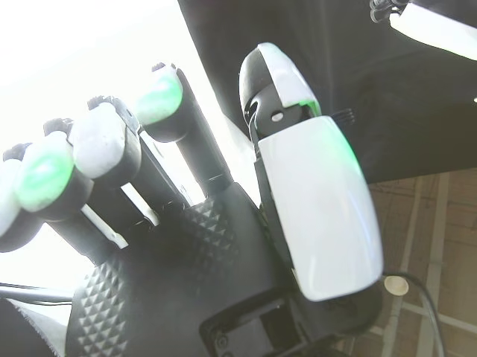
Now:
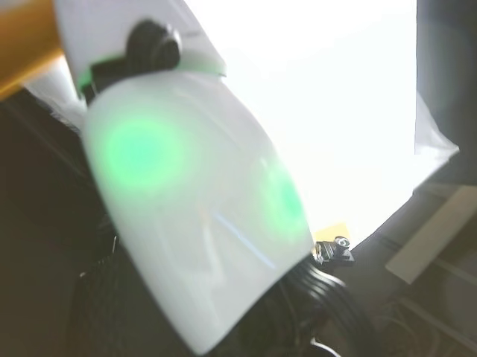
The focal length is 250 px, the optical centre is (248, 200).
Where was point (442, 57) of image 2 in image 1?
[237, 93]
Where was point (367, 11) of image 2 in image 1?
[150, 59]
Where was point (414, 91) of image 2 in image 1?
[225, 120]
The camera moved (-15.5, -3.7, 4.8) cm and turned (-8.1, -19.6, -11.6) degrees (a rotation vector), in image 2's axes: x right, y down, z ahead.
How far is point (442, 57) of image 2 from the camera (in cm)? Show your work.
In image 1: (237, 93)
Lens distortion: too large to triangulate
Depth ~ 47.3 cm
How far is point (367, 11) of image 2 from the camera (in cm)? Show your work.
In image 1: (150, 59)
Lens distortion: too large to triangulate
Depth ~ 37.3 cm
